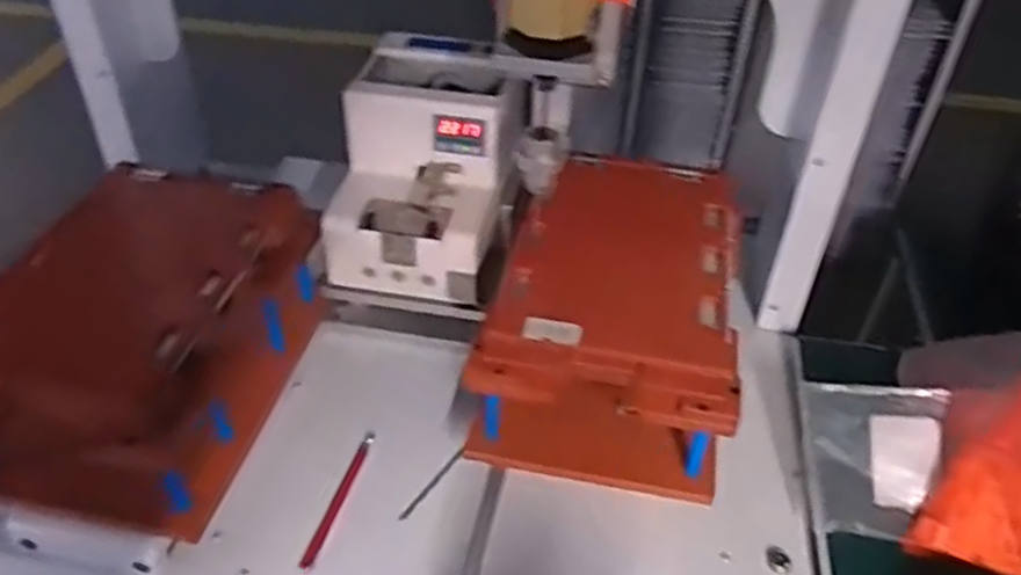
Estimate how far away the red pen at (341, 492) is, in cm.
66.3
